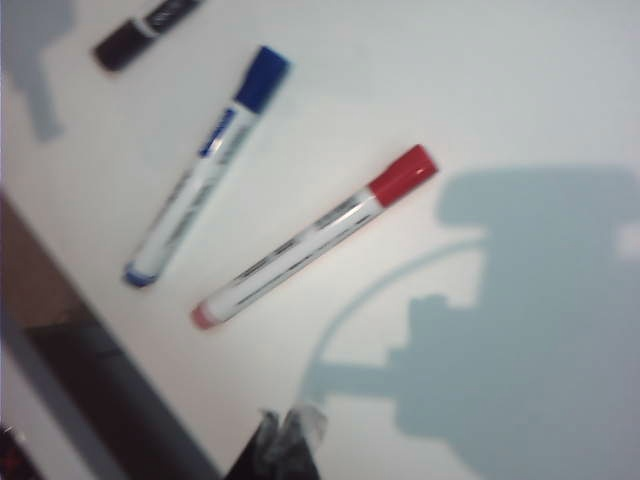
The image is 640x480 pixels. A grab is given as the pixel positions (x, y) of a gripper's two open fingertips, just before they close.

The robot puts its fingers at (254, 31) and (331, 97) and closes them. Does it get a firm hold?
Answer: No

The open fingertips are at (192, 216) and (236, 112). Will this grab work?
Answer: No

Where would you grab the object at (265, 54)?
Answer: [[183, 157], [233, 193]]

